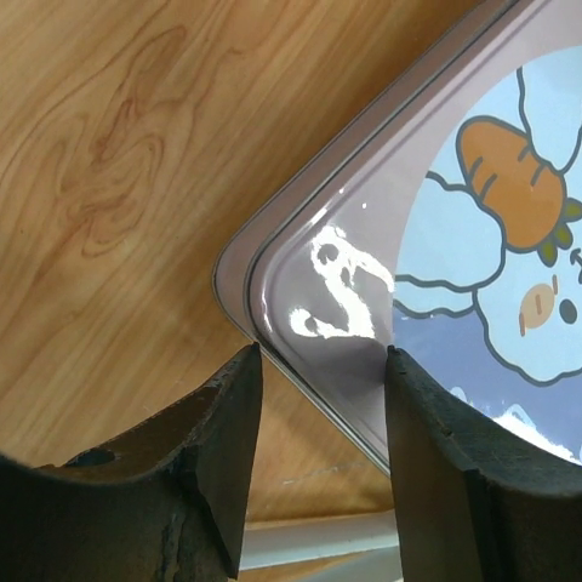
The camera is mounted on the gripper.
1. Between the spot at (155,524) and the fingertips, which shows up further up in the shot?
the fingertips
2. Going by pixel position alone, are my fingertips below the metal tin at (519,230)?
yes
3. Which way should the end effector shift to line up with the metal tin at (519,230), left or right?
right
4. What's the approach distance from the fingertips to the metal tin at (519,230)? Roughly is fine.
4 cm
